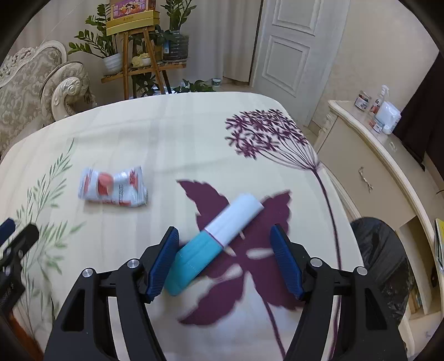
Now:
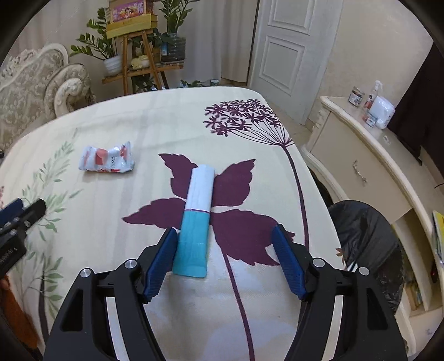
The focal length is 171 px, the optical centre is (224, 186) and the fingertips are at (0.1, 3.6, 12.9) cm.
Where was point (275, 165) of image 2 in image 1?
[310, 196]
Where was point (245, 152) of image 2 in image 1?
[275, 179]
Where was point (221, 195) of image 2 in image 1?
[257, 236]
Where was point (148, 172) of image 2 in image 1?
[166, 204]
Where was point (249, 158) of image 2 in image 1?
[284, 189]
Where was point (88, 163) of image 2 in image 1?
[90, 191]
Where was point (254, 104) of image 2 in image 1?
[277, 116]
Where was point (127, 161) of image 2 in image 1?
[139, 192]
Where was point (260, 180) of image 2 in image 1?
[297, 217]
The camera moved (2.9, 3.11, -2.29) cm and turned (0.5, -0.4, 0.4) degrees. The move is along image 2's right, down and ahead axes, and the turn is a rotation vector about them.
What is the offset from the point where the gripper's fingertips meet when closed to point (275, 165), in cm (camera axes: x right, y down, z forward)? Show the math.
Same point in image 1: (310, 196)
Lens distortion: too large to triangulate
Depth: about 16.9 cm
Right of the camera: about 5.3 cm
Down from the camera: about -2.1 cm
From the fingertips = (right, down, depth) - fingertips = (5.3, -2.1, 16.9) - (0.1, 3.6, 12.9) = (5.2, -5.7, 4.0) cm
Between the fingers? no
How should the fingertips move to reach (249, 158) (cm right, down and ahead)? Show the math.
Same point in image 1: (284, 189)
Lens distortion: small
Corrected for the turn = (284, 189) rotated by (-0.5, 0.4, -0.4) degrees = (285, 190)
Shift in x = 285 - 249 = 36 px
Pixels from centre = 285 - 224 = 61 px
Depth = (focal length * move right - pixels from centre * move ahead) / shift = (171 * 2.9 - 61 * (-2.29)) / 36 = (495.9 - (-139.69)) / 36 = 635.59 / 36 = 17.7 cm
Right of the camera = (x - centre x) * depth / focal length = (249 - 224) * 17.7 / 171 = 2.6 cm
Down from the camera = (y - centre y) * depth / focal length = (158 - 186) * 17.7 / 171 = -2.9 cm
From the fingertips = (right, down, depth) - fingertips = (2.6, -2.9, 17.7) - (0.1, 3.6, 12.9) = (2.5, -6.5, 4.8) cm
Between the fingers? no
